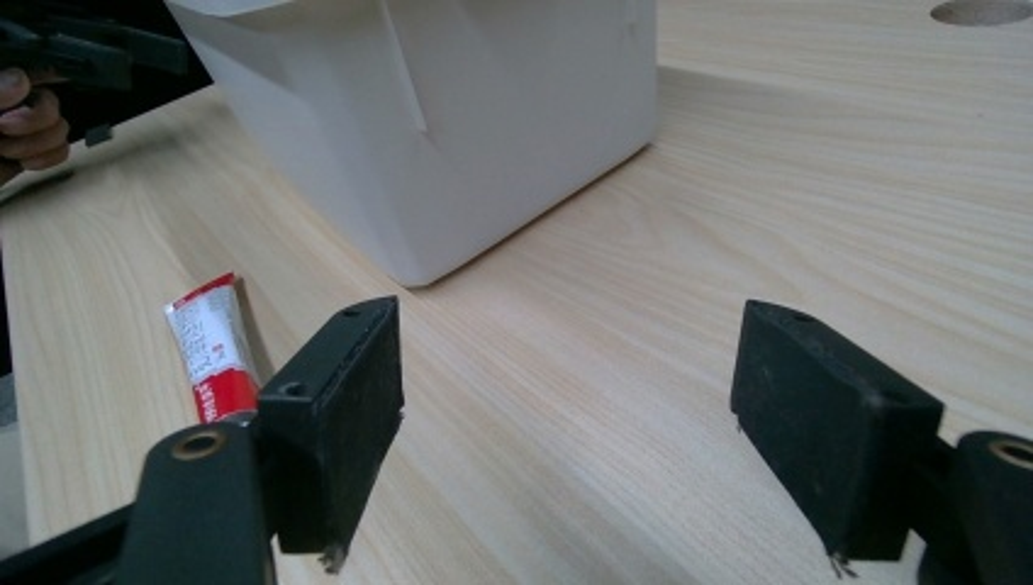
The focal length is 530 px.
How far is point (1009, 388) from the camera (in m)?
0.146
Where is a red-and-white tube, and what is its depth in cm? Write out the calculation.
Position in the image: (203, 315)
Opposite edges: (183, 358), (248, 344)
Size in the image = sqrt((248 - 183)^2 + (358 - 344)^2) = 66 px
Actual size ≈ 2.5 cm
Depth = focal length * actual size / size in the image = 530 * 2.5 / 66 = 20.1 cm
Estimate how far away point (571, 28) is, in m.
0.201
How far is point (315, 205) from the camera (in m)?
0.293
